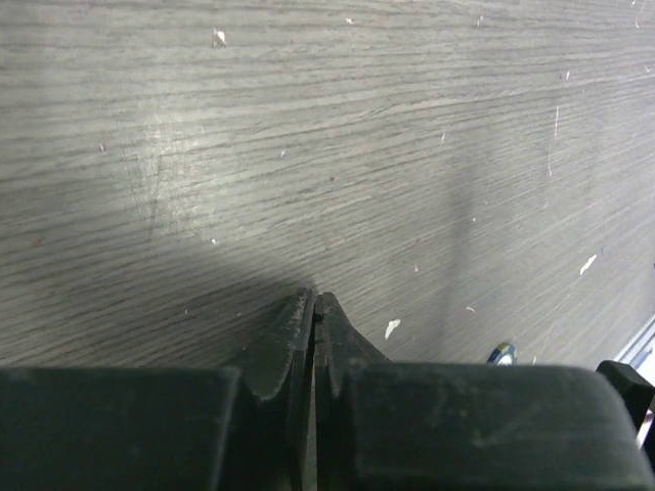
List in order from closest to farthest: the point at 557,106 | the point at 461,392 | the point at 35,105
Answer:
1. the point at 461,392
2. the point at 35,105
3. the point at 557,106

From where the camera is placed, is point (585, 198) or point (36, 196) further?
point (585, 198)

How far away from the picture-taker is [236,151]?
113 mm

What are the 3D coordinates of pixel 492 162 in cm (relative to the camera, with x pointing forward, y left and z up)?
(19.6, -7.3, 3.7)

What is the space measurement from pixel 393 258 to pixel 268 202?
0.064 metres

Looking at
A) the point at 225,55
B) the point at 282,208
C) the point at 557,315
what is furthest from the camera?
the point at 557,315

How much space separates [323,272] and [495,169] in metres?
0.103

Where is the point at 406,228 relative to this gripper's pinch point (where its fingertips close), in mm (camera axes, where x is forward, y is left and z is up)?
(20, -37, 25)

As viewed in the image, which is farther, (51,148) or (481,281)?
(481,281)

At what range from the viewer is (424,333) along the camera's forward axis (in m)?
0.200

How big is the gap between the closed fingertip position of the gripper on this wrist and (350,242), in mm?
25

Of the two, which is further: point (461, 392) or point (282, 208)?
point (282, 208)

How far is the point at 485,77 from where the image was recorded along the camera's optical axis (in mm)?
174

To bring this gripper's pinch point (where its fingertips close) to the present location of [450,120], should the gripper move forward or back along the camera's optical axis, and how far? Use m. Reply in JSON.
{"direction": "forward", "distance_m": 0.019}

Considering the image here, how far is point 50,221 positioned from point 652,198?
45.6 centimetres

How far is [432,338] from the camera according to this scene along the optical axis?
20.6 centimetres

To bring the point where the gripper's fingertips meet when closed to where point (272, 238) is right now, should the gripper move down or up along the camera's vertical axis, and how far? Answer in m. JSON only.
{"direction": "up", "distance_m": 0.021}

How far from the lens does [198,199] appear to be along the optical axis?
0.109 m

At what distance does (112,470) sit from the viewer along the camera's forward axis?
29mm

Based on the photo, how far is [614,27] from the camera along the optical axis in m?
0.238

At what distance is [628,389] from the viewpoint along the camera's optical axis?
0.543ft

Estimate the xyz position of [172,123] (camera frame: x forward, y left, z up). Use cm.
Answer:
(10.0, 3.5, 2.8)

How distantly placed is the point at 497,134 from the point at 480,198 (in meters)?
0.028

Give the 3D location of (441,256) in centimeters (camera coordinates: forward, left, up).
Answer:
(19.1, -4.9, -0.5)

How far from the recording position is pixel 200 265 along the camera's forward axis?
11.5cm

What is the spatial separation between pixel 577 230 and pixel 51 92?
0.300 metres

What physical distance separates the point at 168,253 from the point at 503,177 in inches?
6.24
